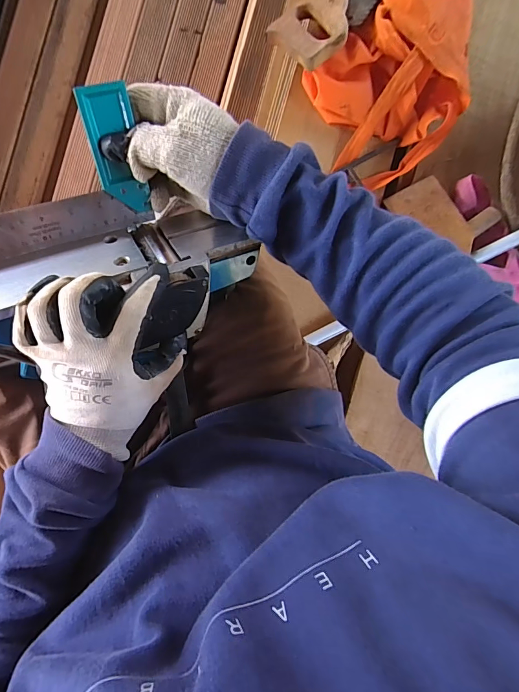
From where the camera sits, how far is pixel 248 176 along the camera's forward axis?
302 millimetres

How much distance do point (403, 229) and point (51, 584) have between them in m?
0.384

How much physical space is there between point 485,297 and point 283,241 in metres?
0.155

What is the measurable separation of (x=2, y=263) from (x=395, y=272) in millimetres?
329

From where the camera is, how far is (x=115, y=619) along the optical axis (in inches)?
9.63

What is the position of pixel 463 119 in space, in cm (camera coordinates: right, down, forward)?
(31.1, -35.5, 64.3)

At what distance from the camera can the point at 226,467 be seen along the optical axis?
0.310m

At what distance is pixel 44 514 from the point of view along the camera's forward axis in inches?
9.84

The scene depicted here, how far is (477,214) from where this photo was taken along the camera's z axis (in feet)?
2.056

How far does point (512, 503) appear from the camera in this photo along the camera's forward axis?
0.204 m

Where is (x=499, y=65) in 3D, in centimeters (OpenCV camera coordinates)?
(37.6, -45.0, 66.5)

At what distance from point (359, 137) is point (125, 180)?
0.411 meters

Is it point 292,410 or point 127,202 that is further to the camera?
point 292,410

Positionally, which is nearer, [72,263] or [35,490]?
[35,490]

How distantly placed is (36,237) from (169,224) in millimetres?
121

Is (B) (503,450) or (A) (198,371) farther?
(A) (198,371)

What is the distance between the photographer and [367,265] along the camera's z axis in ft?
1.006

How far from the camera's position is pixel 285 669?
176mm

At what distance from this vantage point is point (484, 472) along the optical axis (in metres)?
0.234

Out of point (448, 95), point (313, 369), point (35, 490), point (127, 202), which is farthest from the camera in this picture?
point (448, 95)

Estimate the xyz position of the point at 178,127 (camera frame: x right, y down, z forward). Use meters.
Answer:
(-0.066, -0.169, 0.291)

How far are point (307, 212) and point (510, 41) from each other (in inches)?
25.18

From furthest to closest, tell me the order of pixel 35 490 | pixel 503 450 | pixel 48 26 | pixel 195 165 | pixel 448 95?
pixel 48 26
pixel 448 95
pixel 195 165
pixel 35 490
pixel 503 450
